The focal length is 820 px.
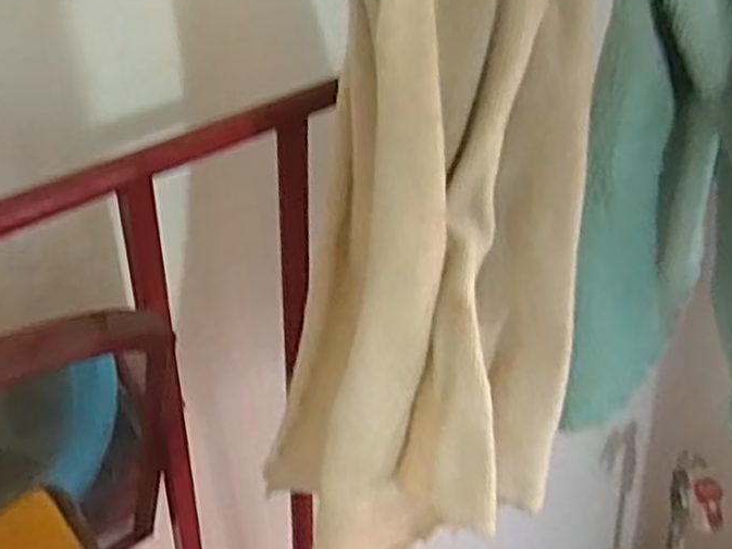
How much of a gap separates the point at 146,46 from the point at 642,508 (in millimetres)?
1189

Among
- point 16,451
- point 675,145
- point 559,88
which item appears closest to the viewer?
point 559,88

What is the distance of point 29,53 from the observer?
38.9cm

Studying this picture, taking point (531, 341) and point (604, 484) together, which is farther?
point (604, 484)

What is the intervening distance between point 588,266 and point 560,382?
0.07 meters

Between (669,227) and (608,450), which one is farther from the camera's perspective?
(608,450)

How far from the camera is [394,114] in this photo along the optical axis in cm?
27.1

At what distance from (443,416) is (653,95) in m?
0.17

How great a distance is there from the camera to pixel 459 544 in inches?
38.39

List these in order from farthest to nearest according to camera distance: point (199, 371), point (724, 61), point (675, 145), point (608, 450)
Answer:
1. point (608, 450)
2. point (199, 371)
3. point (675, 145)
4. point (724, 61)

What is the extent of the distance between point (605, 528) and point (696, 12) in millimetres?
1120

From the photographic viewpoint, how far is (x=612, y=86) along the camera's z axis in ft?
1.13

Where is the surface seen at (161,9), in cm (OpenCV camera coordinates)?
(-11.1, -14.4, 42.9)

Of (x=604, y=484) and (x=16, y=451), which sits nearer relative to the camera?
(x=16, y=451)

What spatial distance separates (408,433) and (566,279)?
0.301 feet

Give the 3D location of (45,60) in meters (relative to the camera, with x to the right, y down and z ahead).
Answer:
(-0.162, -0.108, 0.396)

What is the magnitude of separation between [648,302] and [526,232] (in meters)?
0.14

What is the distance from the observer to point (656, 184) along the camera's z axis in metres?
0.39

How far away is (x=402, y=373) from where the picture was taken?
0.33 meters

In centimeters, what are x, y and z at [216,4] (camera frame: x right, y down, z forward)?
(-8.5, -15.3, 45.0)

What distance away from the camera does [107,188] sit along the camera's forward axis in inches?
13.32

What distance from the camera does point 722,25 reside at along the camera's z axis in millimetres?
329

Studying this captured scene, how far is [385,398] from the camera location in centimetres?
33.0
